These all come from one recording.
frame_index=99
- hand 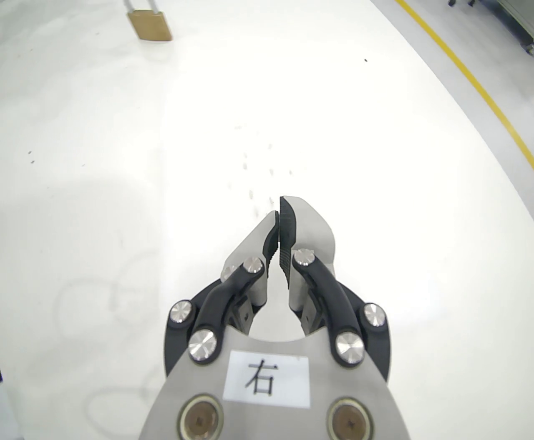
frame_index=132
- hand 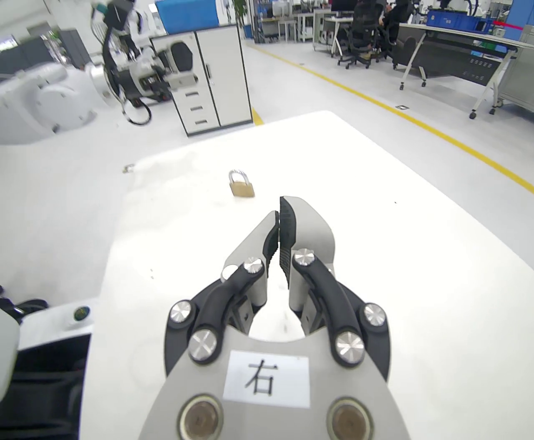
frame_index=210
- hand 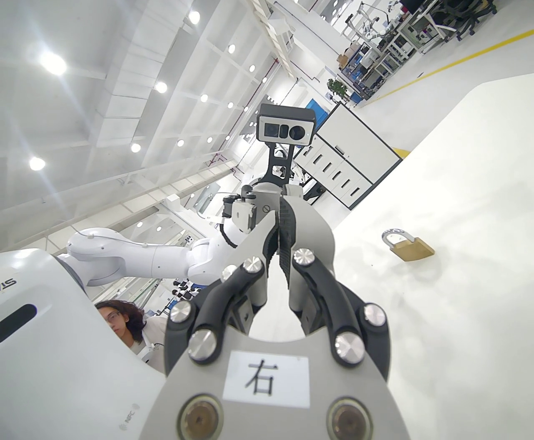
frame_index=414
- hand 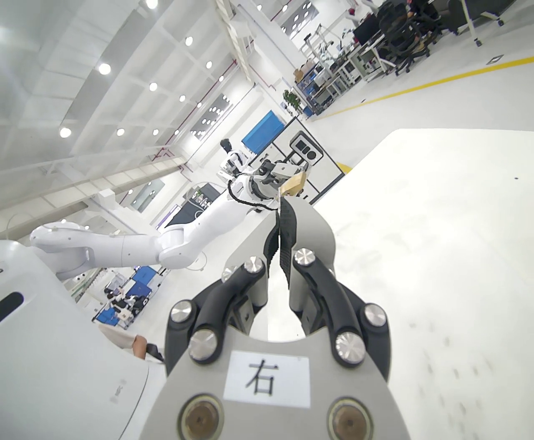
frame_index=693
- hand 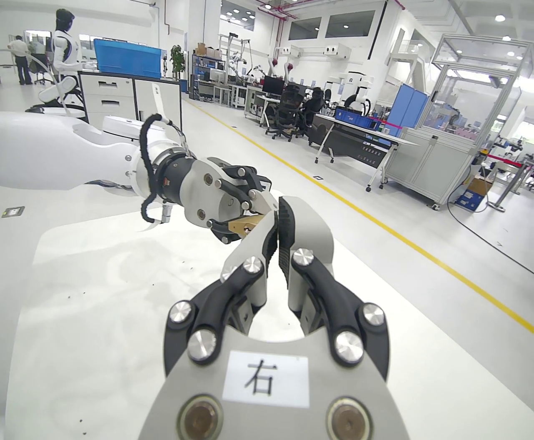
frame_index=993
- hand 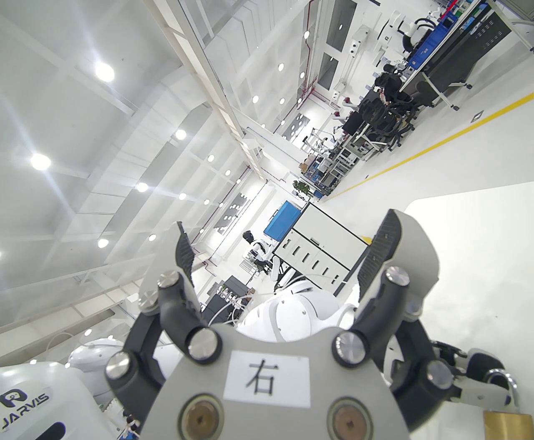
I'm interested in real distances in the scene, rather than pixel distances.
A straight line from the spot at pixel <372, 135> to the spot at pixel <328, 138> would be 227 centimetres long.
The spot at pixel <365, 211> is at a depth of 326 centimetres.
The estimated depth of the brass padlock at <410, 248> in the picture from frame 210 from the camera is 27 centimetres.
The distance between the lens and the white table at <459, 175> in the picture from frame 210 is 30 centimetres.
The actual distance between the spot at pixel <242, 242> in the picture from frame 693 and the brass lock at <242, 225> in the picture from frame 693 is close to 8 centimetres.
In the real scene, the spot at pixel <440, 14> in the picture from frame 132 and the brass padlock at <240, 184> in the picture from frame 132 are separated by 322 centimetres, point to point.
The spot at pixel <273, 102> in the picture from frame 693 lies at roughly 408 centimetres from the camera.
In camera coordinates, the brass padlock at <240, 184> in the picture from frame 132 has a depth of 38 centimetres.
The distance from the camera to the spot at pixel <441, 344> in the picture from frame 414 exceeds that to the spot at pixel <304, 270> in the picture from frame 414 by 11 centimetres.
